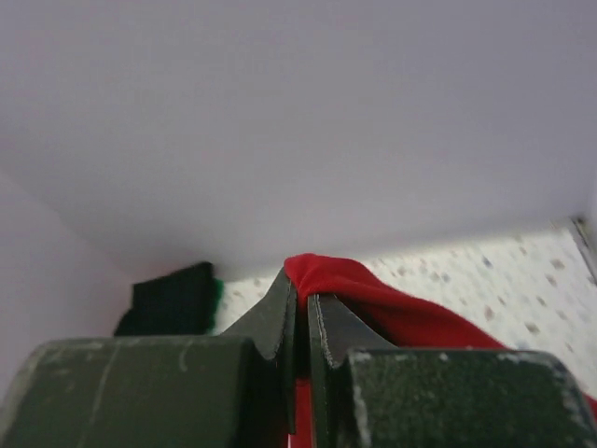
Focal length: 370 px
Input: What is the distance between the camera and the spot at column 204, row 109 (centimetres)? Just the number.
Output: 65.0
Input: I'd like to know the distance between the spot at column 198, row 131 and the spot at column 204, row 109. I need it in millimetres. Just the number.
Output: 52
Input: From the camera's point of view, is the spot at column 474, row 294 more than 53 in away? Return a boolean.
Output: false
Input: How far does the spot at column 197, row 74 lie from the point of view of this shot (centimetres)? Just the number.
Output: 60.1
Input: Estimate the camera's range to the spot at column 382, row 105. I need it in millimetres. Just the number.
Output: 609
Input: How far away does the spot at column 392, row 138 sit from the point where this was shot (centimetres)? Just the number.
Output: 65.7
